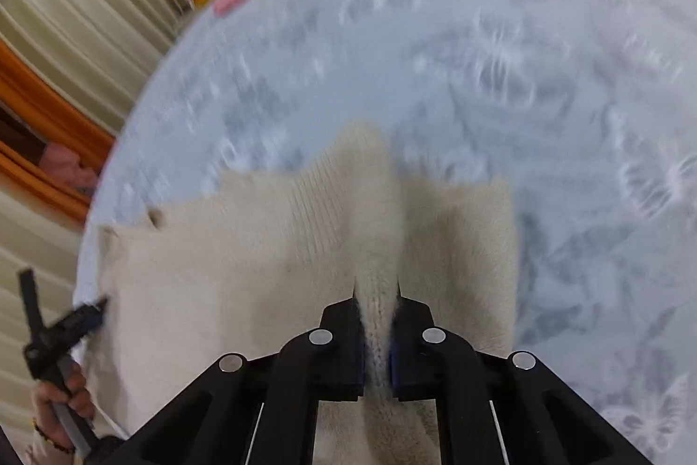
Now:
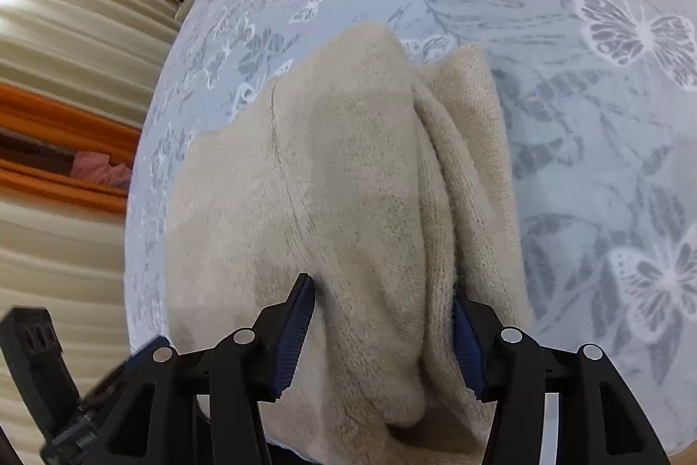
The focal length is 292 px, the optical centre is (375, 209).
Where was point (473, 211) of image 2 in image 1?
hidden
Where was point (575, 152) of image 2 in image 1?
[591, 318]
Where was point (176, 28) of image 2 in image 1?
[171, 39]
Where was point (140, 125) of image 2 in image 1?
[115, 133]
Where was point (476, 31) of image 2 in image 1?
[509, 158]
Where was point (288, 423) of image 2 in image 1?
out of view
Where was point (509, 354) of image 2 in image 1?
on the gripper
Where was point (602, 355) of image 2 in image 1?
on the gripper
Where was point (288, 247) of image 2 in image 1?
hidden
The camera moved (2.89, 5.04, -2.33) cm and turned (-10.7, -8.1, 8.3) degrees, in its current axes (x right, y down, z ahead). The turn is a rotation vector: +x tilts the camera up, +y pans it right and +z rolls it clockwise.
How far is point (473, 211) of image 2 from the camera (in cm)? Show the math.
Same point in image 1: hidden, so can't triangulate
Depth by eye ≈ 10.9 cm
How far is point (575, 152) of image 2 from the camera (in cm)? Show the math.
Same point in image 1: (591, 318)
Lens distortion: too large to triangulate
Depth by eye ≈ 12.8 cm
